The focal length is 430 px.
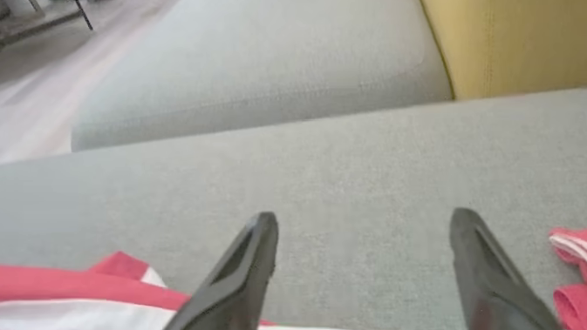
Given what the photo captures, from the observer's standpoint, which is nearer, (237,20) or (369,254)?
(369,254)

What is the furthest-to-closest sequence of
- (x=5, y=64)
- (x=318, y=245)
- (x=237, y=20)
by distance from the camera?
(x=5, y=64), (x=237, y=20), (x=318, y=245)

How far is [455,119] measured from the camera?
0.367 metres

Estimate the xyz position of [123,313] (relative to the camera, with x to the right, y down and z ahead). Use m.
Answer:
(-0.072, 0.064, 0.192)

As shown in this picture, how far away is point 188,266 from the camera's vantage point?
0.285 metres

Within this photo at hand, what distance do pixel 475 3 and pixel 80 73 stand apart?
6.071 ft

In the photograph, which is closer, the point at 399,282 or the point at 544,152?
the point at 399,282

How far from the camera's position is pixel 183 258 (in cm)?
29.2

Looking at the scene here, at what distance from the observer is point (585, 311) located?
179 mm

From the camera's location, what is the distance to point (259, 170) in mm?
361

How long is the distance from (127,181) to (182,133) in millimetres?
224

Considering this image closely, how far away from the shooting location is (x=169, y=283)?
0.909 ft

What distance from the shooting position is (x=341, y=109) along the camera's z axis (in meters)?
0.563

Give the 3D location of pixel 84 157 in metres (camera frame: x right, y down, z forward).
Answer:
(-0.213, -0.007, 0.477)

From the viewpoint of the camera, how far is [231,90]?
603mm

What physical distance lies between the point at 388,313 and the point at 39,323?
159 millimetres

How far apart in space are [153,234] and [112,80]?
1.514 ft

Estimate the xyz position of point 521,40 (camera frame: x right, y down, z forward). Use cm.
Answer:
(24.4, -13.6, 44.0)

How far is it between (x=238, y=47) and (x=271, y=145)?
32.0cm

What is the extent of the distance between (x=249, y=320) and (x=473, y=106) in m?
0.356

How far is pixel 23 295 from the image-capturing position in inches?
7.90

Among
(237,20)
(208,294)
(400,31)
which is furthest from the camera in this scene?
(237,20)

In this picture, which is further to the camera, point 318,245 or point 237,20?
point 237,20
